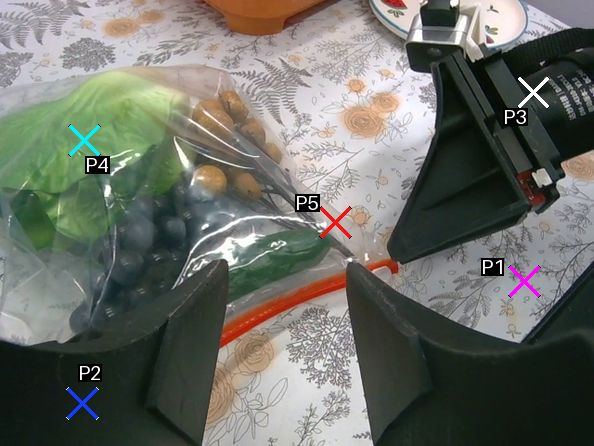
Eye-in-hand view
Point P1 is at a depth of 29.3cm.
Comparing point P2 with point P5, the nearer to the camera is point P2.
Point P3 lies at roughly 20.1cm from the camera.
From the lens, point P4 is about 21.1cm away.
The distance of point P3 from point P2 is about 24.5cm.
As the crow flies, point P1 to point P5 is 16.1cm.
